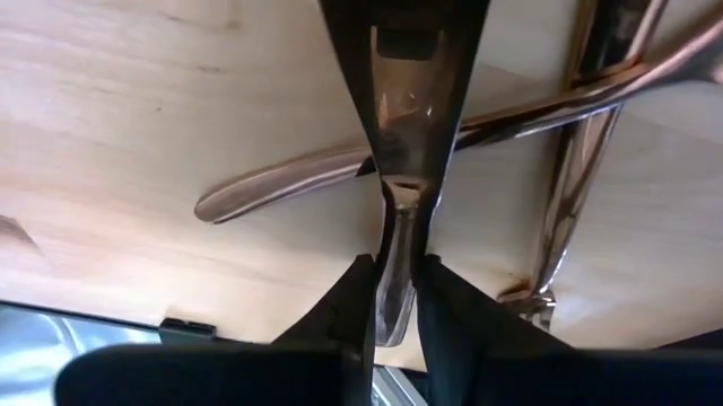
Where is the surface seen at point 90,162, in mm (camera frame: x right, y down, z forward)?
(-69, -11, 92)

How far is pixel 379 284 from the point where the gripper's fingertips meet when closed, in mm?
8

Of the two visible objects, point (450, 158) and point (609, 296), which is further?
point (609, 296)

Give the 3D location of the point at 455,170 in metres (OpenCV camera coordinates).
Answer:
(0.021, -0.008, 0.081)

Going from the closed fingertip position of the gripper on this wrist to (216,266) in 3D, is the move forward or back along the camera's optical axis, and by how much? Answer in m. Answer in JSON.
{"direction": "forward", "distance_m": 0.024}

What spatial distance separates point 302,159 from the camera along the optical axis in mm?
81

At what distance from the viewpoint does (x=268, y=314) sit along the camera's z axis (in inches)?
6.62

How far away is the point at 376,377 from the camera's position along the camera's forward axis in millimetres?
213

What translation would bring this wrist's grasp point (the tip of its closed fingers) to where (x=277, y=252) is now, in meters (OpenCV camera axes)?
(-0.039, -0.003, 0.011)

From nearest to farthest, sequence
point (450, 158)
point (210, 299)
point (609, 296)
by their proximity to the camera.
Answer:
1. point (450, 158)
2. point (609, 296)
3. point (210, 299)

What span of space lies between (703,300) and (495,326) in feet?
0.356

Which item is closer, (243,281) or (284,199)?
(284,199)

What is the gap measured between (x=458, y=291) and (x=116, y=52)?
82mm

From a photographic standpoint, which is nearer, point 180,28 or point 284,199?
point 180,28

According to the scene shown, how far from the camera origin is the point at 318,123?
71 millimetres

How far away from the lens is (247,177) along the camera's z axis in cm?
9.0

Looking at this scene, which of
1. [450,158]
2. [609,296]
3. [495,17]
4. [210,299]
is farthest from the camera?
[210,299]

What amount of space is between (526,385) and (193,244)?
0.108 m

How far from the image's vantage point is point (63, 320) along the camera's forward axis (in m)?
0.194

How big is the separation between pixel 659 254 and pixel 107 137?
5.77 inches

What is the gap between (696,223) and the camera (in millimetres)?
88

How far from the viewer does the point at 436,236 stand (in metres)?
0.103

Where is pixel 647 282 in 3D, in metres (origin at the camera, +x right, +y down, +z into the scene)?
(0.091, 0.025, 0.116)

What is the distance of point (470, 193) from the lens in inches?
3.41

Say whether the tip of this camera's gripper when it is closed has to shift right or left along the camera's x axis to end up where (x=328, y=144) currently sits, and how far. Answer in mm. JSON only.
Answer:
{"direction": "left", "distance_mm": 18}

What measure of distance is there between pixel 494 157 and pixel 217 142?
6.1cm

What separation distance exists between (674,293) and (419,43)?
12.6cm
